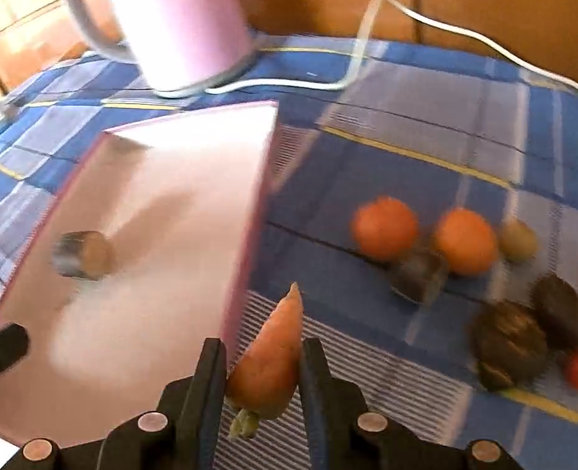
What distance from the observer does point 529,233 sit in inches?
8.03

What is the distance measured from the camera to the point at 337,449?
0.070m

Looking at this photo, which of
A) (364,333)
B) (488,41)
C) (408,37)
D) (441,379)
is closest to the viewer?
(441,379)

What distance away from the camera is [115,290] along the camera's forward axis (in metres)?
0.245

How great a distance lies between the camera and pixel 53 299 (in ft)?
0.819

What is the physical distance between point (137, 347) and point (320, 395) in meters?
0.161

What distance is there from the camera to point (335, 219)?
25.9 cm

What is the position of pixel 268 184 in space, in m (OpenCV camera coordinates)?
(-0.015, -0.036, 0.274)

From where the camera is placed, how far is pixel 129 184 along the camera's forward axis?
0.324 metres

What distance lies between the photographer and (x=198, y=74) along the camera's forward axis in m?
0.404

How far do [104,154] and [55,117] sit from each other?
28.3 centimetres

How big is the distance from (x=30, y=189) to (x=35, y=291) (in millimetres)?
193

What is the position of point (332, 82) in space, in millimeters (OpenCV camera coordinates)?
(48, -160, 379)

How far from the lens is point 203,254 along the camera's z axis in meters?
0.251

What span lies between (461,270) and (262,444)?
0.457 ft

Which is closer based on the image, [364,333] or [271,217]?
[364,333]

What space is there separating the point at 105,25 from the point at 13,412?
80.7 cm

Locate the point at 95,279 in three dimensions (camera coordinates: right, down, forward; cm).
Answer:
(-13.8, 3.1, 24.7)

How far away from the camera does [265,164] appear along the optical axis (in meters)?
0.263

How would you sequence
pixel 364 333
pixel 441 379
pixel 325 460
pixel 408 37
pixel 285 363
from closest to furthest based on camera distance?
pixel 325 460
pixel 285 363
pixel 441 379
pixel 364 333
pixel 408 37

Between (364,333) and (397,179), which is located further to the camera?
(397,179)

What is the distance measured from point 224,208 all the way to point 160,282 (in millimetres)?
71

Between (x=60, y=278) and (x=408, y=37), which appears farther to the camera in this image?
(x=408, y=37)
